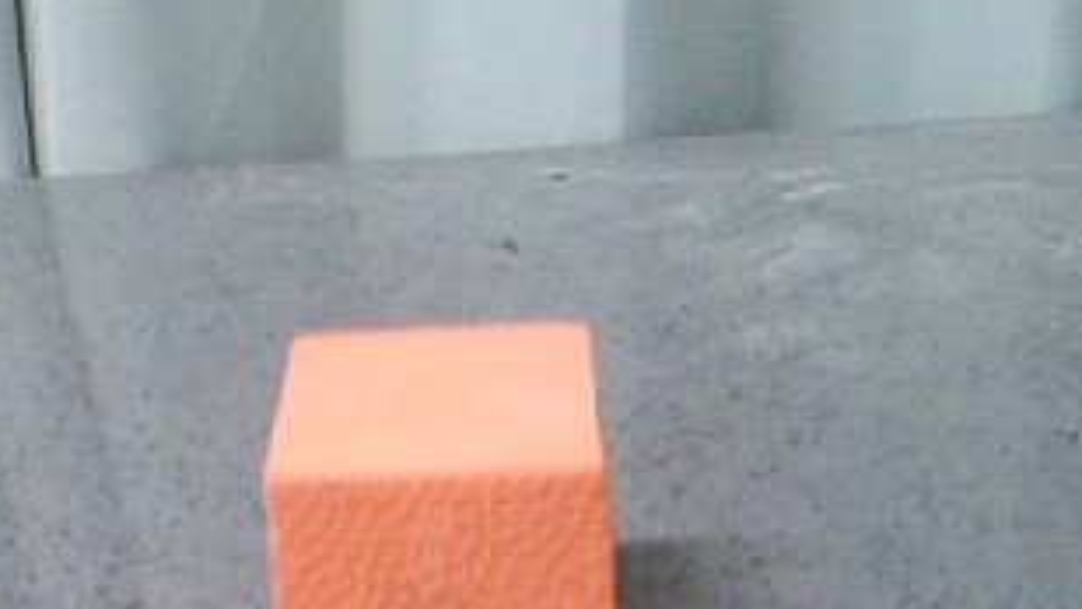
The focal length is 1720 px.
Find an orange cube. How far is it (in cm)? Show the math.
Position in the image: (439, 495)
Edge pixels: (276, 550), (615, 541)
Size in the image = sqrt((615 - 276)^2 + (550 - 541)^2) = 339 px
True size: about 5.8 cm
Depth = focal length * true size / size in the image = 1720 * 5.8 / 339 = 29.4 cm
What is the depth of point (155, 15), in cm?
65.2
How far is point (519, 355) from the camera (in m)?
0.33
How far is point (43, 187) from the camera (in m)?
0.67
